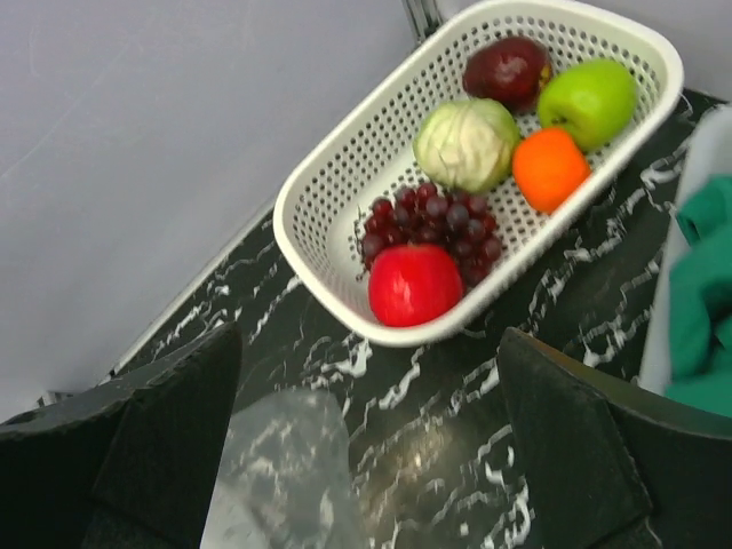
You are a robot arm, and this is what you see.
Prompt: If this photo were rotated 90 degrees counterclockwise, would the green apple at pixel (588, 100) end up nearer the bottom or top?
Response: top

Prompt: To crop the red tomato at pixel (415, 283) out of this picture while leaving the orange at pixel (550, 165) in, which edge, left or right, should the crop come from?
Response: left

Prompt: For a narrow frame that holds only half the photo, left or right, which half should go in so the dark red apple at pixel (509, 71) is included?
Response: right

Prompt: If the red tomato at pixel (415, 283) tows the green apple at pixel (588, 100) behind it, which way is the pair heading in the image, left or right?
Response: left

